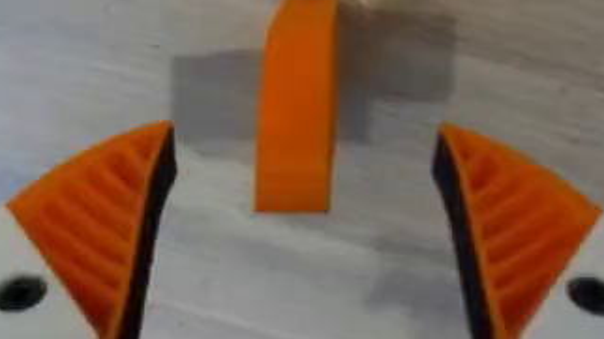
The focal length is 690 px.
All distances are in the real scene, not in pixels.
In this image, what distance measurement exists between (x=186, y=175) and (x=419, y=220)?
0.315 feet

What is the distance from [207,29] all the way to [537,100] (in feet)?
0.410

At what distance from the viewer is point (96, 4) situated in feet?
0.814

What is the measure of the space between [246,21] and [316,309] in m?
0.132

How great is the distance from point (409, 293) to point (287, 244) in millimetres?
56

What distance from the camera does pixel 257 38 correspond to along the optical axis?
0.820 feet

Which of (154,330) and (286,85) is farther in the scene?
(154,330)

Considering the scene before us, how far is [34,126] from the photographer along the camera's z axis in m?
0.273

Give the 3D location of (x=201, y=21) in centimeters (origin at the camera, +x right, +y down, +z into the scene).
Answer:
(-3.7, -5.5, 24.9)

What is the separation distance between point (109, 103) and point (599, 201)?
0.196 metres

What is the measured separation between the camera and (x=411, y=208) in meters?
0.279

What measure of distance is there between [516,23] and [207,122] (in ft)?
0.397

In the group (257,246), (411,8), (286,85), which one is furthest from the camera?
(257,246)

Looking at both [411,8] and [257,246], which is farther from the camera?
[257,246]

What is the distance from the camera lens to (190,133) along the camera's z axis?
27.0cm

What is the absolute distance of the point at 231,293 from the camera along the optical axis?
12.02 inches

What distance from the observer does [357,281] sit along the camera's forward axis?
0.298 m

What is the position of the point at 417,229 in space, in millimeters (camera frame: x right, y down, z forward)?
(47, 24, 284)

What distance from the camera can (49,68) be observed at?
0.262m

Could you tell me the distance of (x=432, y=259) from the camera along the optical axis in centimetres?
29.0

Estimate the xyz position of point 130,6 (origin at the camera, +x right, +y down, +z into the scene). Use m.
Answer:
(-0.063, -0.060, 0.248)

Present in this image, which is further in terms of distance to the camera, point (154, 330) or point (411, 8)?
point (154, 330)

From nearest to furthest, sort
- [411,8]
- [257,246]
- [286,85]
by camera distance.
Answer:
[286,85] → [411,8] → [257,246]
